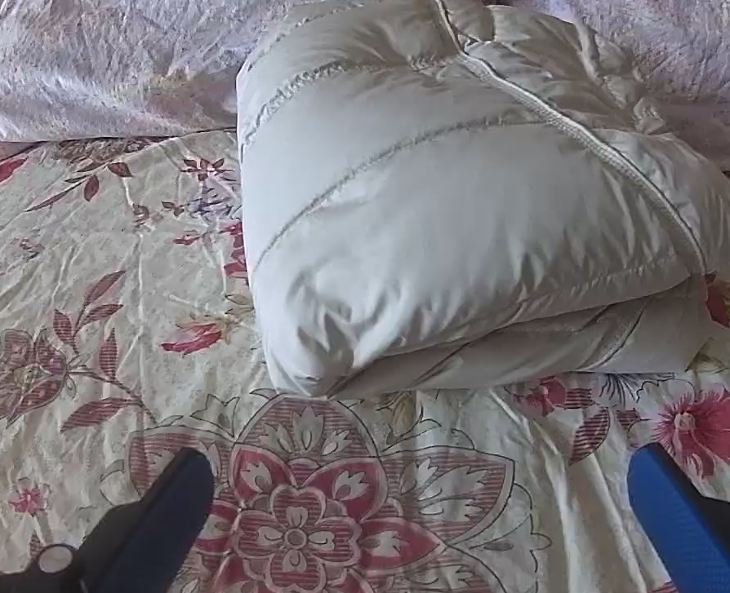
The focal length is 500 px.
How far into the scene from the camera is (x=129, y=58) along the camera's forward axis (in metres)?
0.414

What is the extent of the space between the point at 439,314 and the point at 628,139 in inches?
5.68

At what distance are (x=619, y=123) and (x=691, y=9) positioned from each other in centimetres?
29.8

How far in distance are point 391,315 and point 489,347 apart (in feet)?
0.196

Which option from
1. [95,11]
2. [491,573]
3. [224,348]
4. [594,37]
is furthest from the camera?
[95,11]

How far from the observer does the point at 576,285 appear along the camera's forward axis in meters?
0.200

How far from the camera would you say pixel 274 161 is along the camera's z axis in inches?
10.09

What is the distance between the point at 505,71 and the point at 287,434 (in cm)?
24.2

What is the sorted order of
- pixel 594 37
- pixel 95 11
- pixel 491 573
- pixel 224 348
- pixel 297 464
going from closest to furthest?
1. pixel 491 573
2. pixel 297 464
3. pixel 224 348
4. pixel 594 37
5. pixel 95 11

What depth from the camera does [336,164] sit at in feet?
0.760

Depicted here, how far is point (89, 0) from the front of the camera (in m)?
0.405

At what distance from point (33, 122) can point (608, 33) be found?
1.969 feet

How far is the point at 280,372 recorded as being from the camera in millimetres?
217

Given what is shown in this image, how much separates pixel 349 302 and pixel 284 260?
0.133 ft

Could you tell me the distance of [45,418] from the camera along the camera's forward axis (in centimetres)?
23.8

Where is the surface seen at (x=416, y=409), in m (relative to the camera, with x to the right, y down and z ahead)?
(0.025, 0.057, 0.249)

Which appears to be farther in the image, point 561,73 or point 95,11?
point 95,11

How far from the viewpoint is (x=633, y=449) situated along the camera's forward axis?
0.223 m

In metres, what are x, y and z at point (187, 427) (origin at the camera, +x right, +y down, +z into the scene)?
(-0.092, 0.066, 0.239)

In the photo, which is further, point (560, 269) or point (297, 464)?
point (297, 464)

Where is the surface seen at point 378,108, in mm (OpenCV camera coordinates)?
(5, -95, 242)

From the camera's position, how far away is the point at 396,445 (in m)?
0.233
